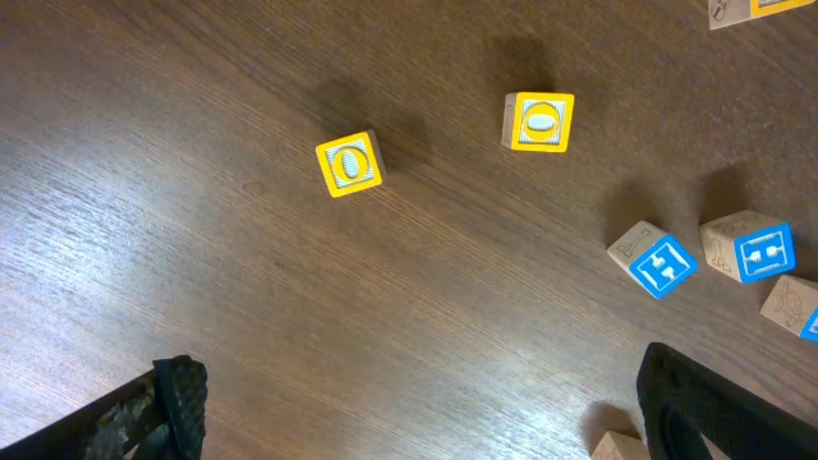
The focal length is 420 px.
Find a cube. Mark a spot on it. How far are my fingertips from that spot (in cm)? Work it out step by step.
Where the fingertips would meet: pixel (405, 377), depth ≈ 9.5 cm
Cube: pixel (648, 253), depth ≈ 23.8 cm
Ahead = object depth − fingertip depth = 23.8 − 9.5 = 14.3 cm
Right of the fingertips ≈ 13.9 cm
Down from the fingertips ≈ -2.0 cm
Total distance = √(ahead² + right² + down²) = √(14.3² + 13.9² + (-2.0)²) = 20.0 cm
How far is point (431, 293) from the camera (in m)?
0.284
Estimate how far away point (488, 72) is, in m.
0.243
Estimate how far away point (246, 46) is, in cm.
24.4
